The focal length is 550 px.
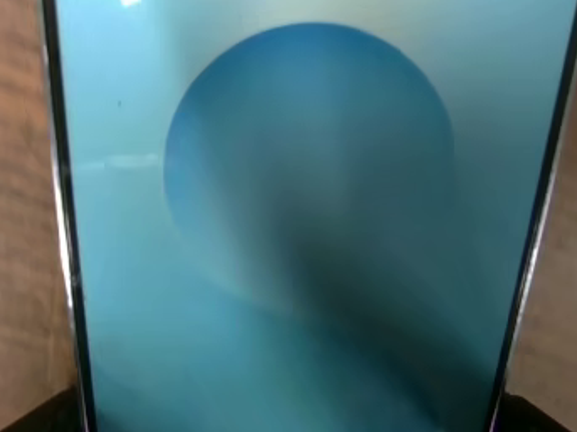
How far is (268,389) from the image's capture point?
89 millimetres

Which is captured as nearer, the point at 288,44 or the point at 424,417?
the point at 288,44

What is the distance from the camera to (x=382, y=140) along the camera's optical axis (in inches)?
3.11

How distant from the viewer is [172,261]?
0.266ft

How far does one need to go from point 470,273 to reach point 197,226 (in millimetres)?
44

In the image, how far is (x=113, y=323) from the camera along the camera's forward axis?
0.084 metres

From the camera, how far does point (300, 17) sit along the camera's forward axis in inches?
2.87

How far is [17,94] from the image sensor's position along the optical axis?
0.078 metres

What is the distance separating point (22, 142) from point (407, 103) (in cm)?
5.6

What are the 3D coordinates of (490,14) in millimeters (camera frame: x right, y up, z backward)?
(28, 28, -76)

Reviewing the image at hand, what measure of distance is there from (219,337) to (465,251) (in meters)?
0.041

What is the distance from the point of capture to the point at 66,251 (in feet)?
0.281

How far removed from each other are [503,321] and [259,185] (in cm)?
4.9

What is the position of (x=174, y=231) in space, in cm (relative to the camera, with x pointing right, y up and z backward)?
(-1.7, -0.2, -8.0)

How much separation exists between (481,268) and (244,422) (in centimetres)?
4.7

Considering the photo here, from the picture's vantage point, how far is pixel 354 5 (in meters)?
0.073

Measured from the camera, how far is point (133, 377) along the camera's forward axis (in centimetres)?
8.7

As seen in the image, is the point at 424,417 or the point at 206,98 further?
the point at 424,417

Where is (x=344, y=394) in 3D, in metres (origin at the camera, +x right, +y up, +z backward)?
(0.009, -0.030, -0.091)
